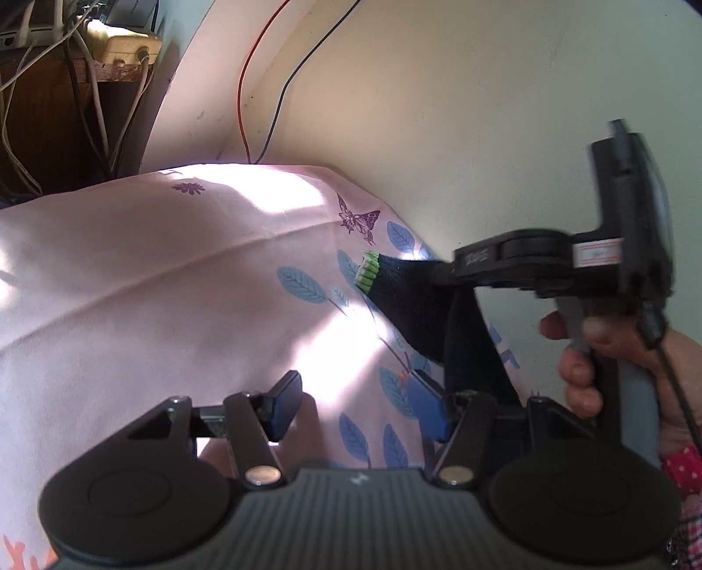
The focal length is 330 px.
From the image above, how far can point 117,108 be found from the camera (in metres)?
0.248

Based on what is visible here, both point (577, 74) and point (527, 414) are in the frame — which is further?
point (577, 74)

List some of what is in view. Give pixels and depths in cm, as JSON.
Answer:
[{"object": "cream wall", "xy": [461, 110], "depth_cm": 30.7}, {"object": "sheet", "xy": [132, 272], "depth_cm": 14.1}]

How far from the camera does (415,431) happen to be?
20.6 cm

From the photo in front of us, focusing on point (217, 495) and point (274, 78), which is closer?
point (217, 495)

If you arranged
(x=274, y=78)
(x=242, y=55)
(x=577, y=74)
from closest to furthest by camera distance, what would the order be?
(x=577, y=74) → (x=242, y=55) → (x=274, y=78)

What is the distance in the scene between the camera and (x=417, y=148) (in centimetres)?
34.5

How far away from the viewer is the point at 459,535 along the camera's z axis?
0.043 metres

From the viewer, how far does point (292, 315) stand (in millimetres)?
203

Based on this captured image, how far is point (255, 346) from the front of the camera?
169 mm

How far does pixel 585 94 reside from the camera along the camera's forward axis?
238 millimetres

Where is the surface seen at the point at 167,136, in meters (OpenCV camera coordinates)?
(-0.243, -0.211, 0.323)

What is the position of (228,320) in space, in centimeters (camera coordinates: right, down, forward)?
(-7.1, 1.0, 16.8)

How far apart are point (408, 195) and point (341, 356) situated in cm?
23.9

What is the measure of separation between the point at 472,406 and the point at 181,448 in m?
0.079

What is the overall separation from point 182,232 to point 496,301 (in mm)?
343

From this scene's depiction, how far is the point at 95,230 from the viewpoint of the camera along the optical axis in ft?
0.444

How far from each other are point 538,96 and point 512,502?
37.8 centimetres
